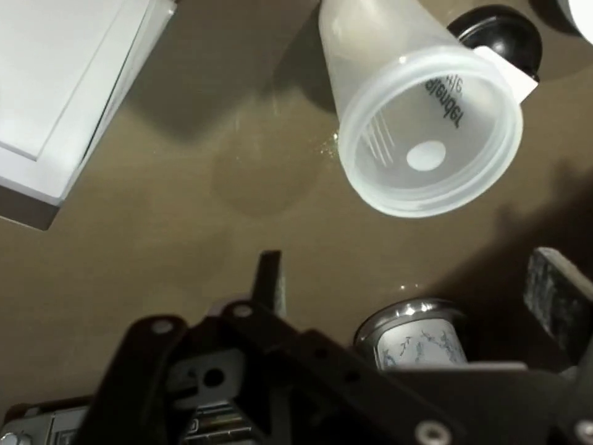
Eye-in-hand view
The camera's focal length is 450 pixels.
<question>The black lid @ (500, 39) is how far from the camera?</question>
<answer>roughly 13.8 inches</answer>
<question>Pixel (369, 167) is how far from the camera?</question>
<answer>roughly 10.3 inches</answer>
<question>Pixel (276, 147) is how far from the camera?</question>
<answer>roughly 17.0 inches</answer>
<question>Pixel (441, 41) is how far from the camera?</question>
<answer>roughly 8.3 inches</answer>
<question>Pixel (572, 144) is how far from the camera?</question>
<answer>roughly 18.2 inches</answer>
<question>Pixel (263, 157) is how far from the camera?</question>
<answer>roughly 17.3 inches</answer>
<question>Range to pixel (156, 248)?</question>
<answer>roughly 20.1 inches</answer>
